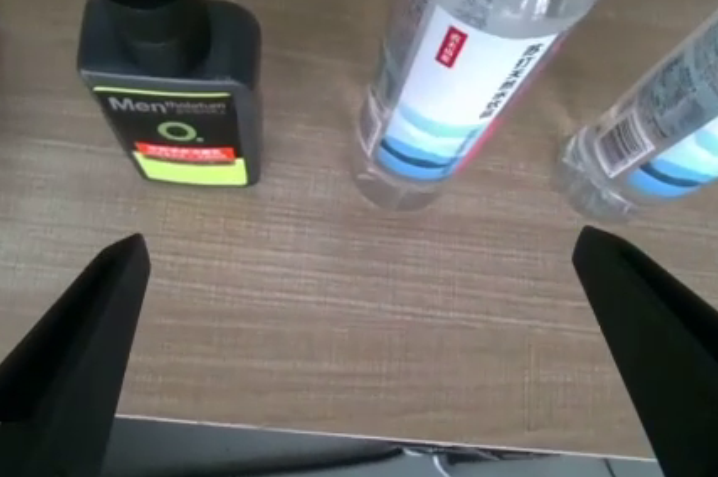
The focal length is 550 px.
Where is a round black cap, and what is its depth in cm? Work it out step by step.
Location: (158, 15)
Edge pixels: (115, 26), (209, 26)
Span in the image = 209 − 115 = 94 px
True span ≈ 3.0 cm
Depth = focal length × true span ÷ span in the image = 550 × 3.0 ÷ 94 = 17.6 cm
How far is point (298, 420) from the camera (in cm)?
27.0
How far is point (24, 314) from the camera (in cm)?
27.0
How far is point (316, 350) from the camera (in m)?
0.279
